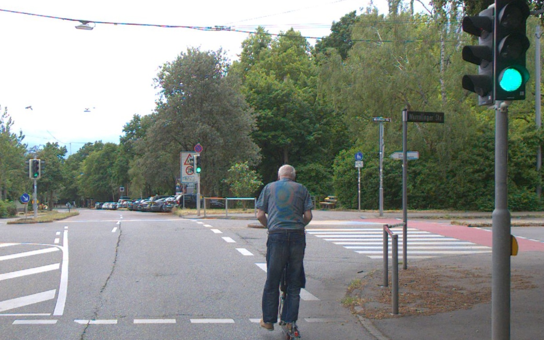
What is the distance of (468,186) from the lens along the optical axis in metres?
37.2

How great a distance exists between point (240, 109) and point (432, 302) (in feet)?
131

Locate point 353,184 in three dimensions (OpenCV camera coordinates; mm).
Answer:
(4682, 816, 42216)

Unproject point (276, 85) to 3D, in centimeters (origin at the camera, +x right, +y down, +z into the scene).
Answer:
(29, -623, 5652)

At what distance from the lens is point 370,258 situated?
16.3 meters

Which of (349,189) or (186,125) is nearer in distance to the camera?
(349,189)

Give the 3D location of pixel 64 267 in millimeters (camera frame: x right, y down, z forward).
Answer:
(-3963, 1787, 13520)

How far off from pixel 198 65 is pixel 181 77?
12.9 ft

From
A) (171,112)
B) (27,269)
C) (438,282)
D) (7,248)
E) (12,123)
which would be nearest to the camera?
(438,282)

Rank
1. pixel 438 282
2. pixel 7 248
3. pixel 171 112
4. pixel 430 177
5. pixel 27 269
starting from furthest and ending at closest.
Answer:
pixel 171 112, pixel 430 177, pixel 7 248, pixel 27 269, pixel 438 282

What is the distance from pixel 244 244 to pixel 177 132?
30.3m

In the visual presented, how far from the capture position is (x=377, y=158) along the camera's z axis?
134 ft

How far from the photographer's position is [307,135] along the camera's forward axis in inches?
2207

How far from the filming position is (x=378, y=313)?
9.10 m

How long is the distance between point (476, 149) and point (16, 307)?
31.3 meters

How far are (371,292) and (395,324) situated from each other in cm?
241

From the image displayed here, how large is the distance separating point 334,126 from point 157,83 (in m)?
20.6

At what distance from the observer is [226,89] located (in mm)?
45365

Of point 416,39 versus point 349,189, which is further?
point 349,189

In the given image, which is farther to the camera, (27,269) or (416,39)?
(416,39)

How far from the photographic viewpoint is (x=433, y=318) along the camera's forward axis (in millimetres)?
8740

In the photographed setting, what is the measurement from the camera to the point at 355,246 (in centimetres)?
1885

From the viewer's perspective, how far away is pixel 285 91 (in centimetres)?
5571
